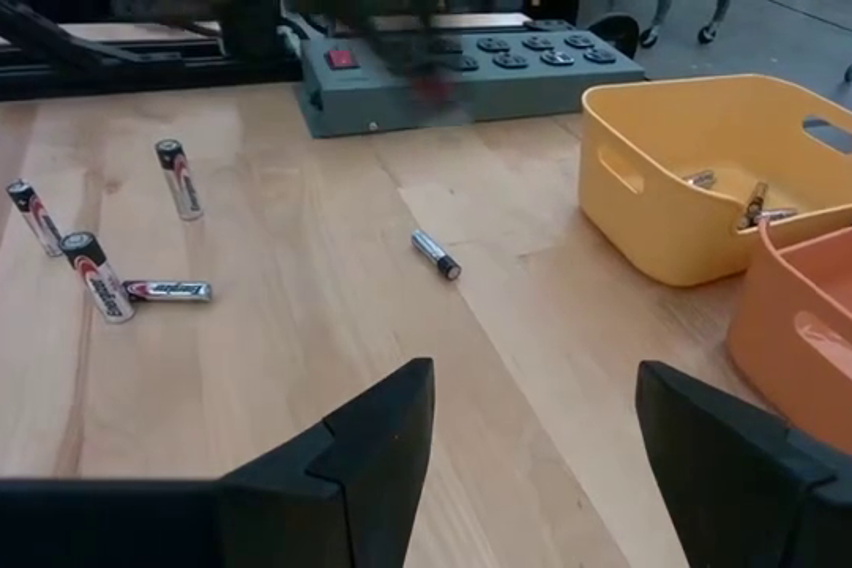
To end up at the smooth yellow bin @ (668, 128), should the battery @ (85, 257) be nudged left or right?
Right
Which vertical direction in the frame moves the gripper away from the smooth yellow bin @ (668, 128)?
Down
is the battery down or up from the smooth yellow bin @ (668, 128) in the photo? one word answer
Down
